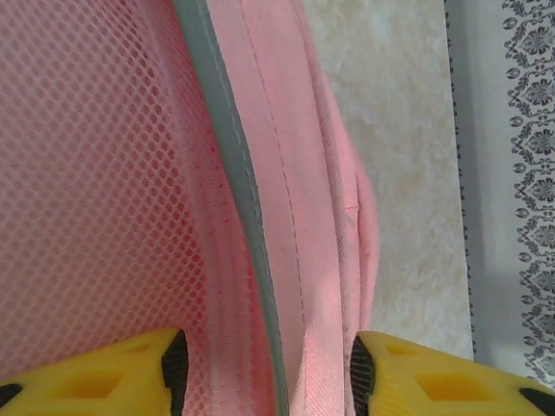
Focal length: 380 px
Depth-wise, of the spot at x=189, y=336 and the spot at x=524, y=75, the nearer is the spot at x=189, y=336.
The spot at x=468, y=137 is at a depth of 0.531 m.
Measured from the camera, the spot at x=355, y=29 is 0.335 m away.
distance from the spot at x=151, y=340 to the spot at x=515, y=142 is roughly 0.541 m
